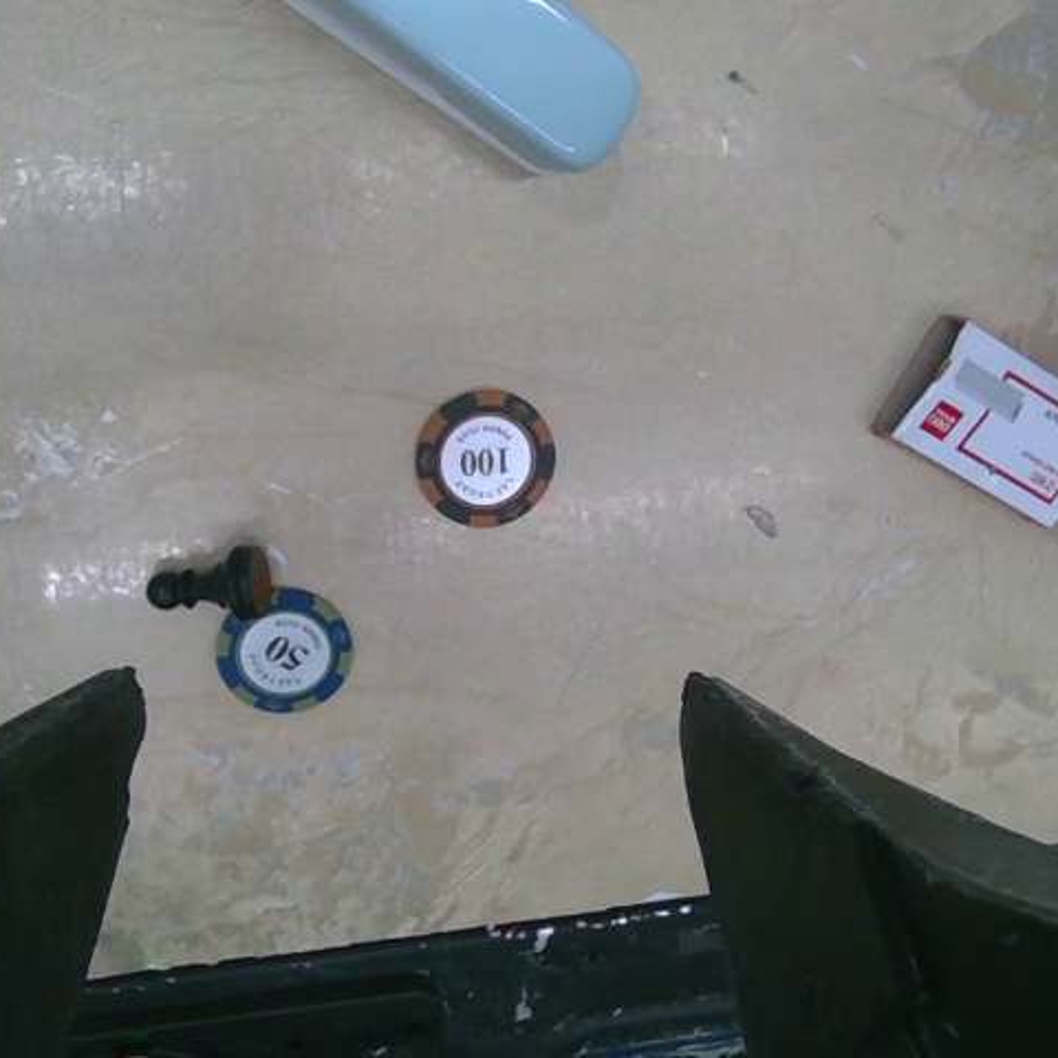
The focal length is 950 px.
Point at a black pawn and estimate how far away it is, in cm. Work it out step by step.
Pixel: (236, 585)
Opposite edges: (164, 572), (271, 586)
Size in the image = √((271 - 164)² + (586 - 572)²) = 108 px
Physical size ≈ 3.1 cm
Distance = focal length × physical size / size in the image = 950 × 3.1 / 108 = 27.3 cm
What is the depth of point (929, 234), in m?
0.271
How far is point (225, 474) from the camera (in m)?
0.262
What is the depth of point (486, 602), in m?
0.287
